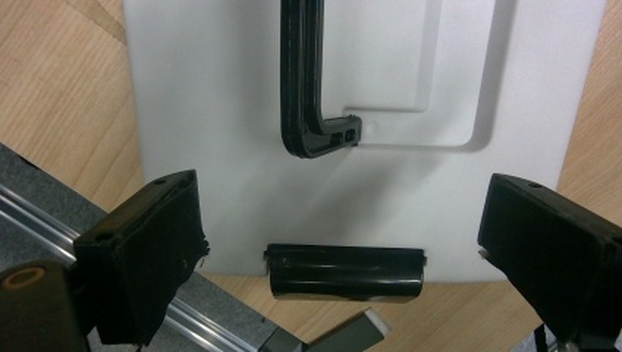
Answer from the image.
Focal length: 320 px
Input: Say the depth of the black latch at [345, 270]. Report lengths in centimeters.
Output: About 13.7 centimeters
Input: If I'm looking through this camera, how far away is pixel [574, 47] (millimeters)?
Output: About 116 millimeters
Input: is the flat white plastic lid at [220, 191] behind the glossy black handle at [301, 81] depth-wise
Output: Yes
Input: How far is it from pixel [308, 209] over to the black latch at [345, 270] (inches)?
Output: About 1.2 inches
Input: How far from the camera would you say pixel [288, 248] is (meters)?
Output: About 0.139 meters
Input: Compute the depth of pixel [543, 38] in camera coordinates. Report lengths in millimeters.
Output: About 116 millimeters
